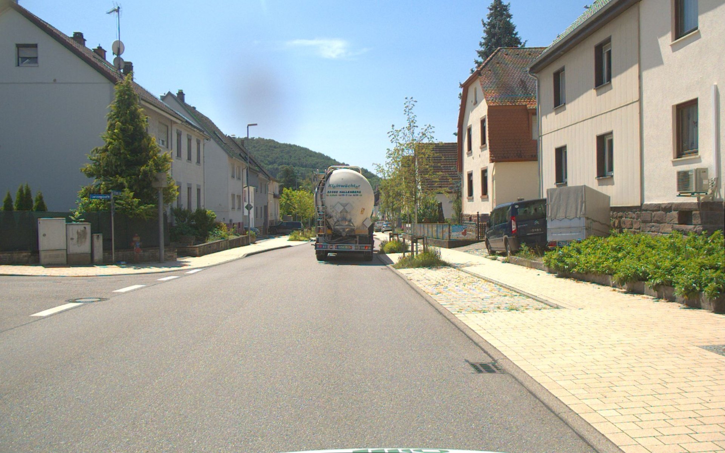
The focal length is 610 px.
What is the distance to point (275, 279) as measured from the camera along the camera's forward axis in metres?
16.8

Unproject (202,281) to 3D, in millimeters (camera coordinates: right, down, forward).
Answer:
(-4410, 1489, 16192)

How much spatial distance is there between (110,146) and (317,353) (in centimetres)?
1955

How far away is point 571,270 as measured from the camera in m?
15.2

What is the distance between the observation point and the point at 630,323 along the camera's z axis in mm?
8607

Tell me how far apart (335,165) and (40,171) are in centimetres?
1340

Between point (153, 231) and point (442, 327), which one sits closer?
point (442, 327)

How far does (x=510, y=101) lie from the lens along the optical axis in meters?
33.4

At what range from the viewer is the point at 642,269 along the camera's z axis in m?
11.8

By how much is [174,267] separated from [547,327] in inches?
620

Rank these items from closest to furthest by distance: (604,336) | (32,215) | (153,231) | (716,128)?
(604,336)
(716,128)
(32,215)
(153,231)

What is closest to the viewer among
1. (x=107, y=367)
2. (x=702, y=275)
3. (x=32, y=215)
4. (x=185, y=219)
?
(x=107, y=367)

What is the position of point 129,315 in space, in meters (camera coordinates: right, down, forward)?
(-3.94, 1.46, 10.07)

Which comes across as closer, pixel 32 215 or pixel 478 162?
pixel 32 215

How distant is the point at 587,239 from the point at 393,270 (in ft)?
22.3

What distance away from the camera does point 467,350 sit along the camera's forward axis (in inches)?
294

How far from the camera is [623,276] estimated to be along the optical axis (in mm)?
12056

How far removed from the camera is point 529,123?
109 ft

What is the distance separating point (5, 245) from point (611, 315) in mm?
18599

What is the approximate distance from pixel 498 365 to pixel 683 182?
10205 millimetres

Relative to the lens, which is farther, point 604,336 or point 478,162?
point 478,162

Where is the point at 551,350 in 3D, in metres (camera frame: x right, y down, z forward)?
(2.15, 1.43, 7.19)

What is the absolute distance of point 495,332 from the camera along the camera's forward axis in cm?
847
